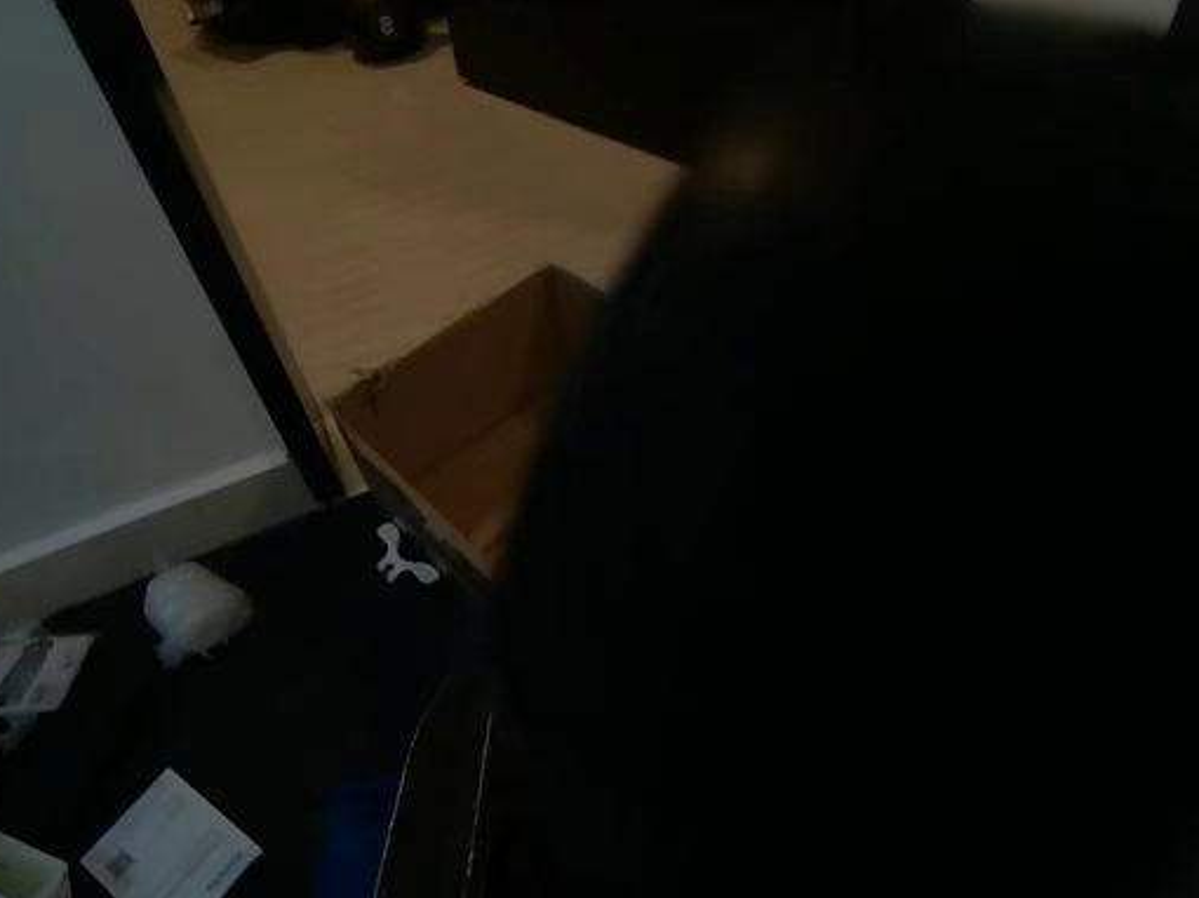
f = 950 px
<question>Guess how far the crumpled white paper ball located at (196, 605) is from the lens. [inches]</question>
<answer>34.2 in</answer>
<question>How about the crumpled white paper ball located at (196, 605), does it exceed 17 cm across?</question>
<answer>no</answer>
